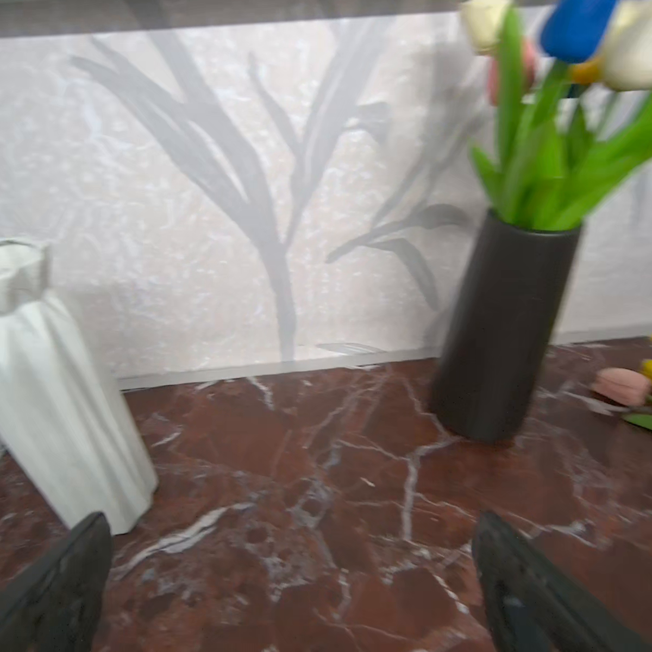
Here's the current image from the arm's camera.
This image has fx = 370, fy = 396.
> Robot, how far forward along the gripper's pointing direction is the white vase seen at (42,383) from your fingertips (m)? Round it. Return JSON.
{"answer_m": 0.13}
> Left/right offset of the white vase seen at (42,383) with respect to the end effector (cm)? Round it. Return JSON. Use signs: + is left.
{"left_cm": 16}
